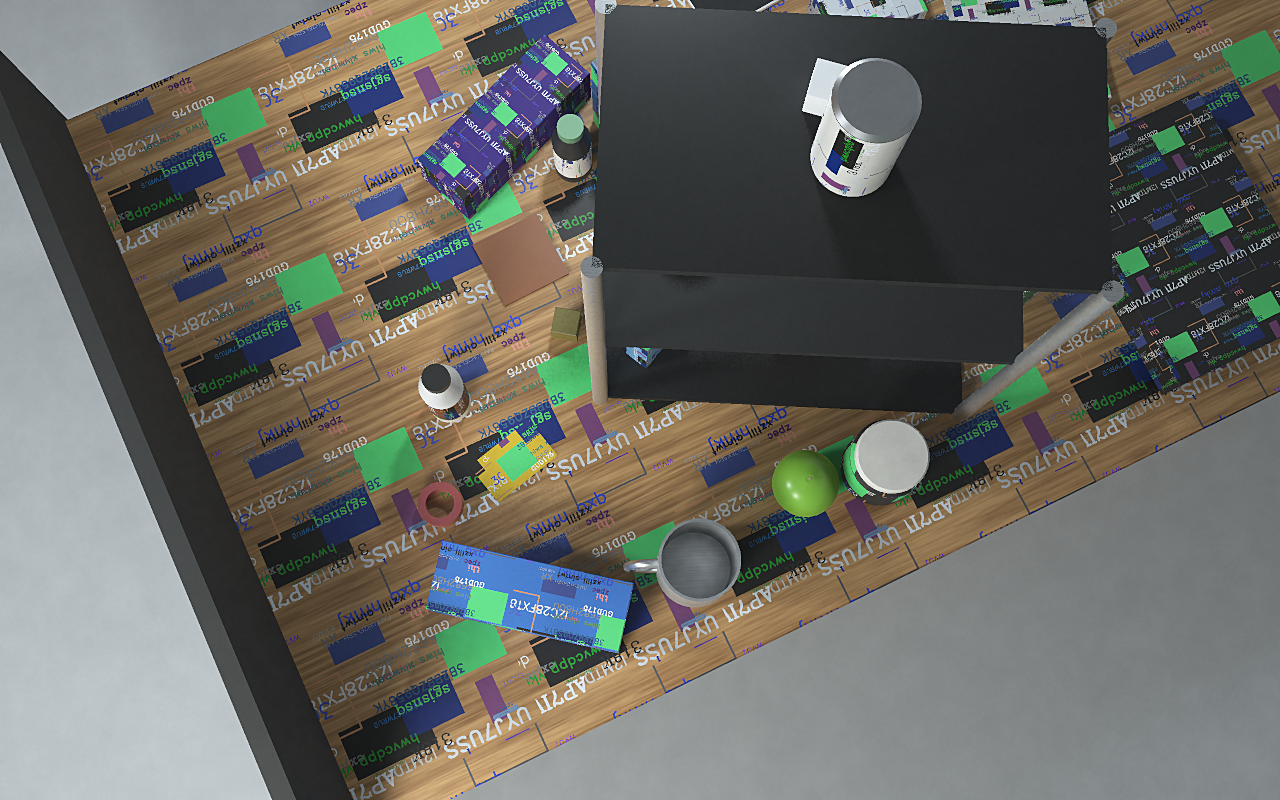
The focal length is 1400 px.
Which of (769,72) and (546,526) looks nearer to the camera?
(769,72)

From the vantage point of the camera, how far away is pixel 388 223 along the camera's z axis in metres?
1.650

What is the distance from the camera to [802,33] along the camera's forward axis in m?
1.153

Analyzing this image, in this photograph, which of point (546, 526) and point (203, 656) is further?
point (203, 656)

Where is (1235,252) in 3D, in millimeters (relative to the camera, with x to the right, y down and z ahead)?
(682, -169, 1601)

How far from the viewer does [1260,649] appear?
86.06 inches

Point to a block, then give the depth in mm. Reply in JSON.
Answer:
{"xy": [566, 324], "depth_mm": 1598}

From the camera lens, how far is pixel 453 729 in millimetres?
1535

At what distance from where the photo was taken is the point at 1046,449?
160.7 centimetres

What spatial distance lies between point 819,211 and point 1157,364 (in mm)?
662

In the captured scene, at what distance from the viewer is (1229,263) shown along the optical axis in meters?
1.598

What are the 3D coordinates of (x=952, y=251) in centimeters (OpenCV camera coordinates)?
(25.0, -11.9, 111.7)

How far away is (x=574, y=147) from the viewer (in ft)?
5.159

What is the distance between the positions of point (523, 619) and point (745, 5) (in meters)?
0.789

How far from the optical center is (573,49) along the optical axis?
1.698 m

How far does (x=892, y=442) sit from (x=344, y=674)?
0.654 meters

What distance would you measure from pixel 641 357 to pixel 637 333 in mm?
215

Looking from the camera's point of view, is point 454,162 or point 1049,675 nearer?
point 454,162
